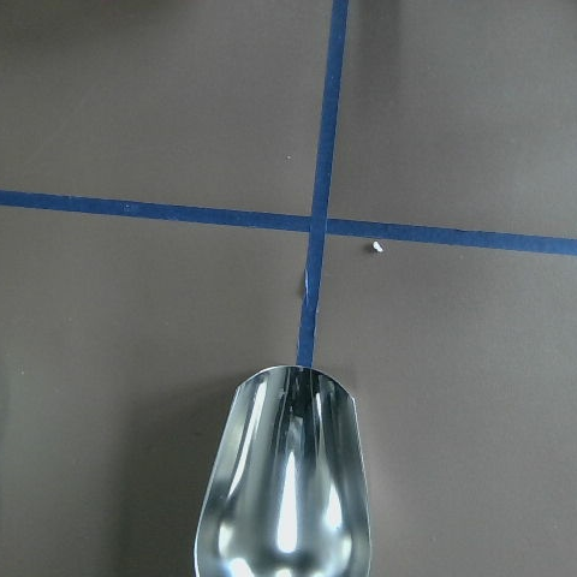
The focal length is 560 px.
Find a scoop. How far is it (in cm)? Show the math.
Pixel: (283, 482)
Opposite edges: (212, 471), (363, 471)
Size in the image = 363 - 212 = 151 px
Actual size ≈ 8.8 cm
Depth = focal length × actual size / size in the image = 560 × 8.8 / 151 = 32.6 cm
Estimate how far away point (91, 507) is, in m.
0.35
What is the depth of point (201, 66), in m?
0.36
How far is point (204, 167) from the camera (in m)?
0.36
